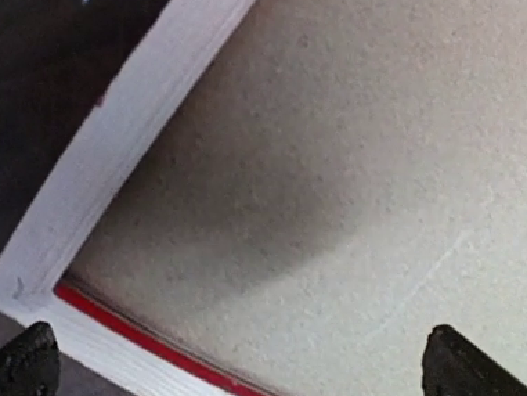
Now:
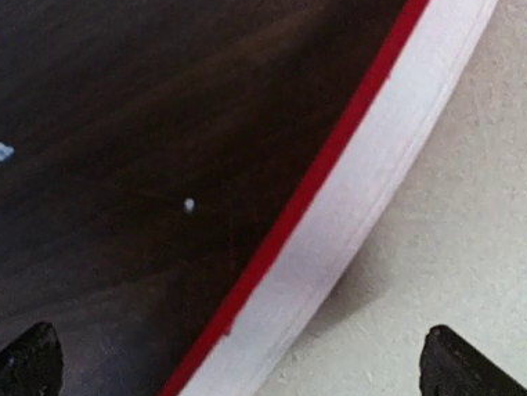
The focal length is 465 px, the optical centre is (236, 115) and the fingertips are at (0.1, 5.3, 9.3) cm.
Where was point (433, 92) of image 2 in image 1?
out of view
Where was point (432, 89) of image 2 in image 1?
out of view
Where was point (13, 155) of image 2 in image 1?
out of view
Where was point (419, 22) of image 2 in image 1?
out of view
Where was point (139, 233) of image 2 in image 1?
[35, 20]
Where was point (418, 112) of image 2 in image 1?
out of view
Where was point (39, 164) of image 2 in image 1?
out of view
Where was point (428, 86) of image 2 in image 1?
out of view
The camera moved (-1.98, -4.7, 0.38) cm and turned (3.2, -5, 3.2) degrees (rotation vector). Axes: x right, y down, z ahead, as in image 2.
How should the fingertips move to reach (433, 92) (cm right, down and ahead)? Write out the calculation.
In image 1: out of view, so can't triangulate
Estimated depth: about 11.0 cm
Right of the camera: about 5.0 cm
Down from the camera: about -0.6 cm
From the fingertips = (right, down, depth) - fingertips = (5.0, -0.6, 11.0) - (0.1, 5.3, 9.3) = (4.9, -5.9, 1.7) cm
Would closing now pinch that exact spot? no
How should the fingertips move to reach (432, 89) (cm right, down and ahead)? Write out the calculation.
In image 1: out of view, so can't triangulate
Estimated depth: about 10.9 cm
Right of the camera: about 4.9 cm
Down from the camera: about -0.6 cm
From the fingertips = (right, down, depth) - fingertips = (4.9, -0.6, 10.9) - (0.1, 5.3, 9.3) = (4.8, -5.9, 1.6) cm
Would closing now pinch that exact spot? no
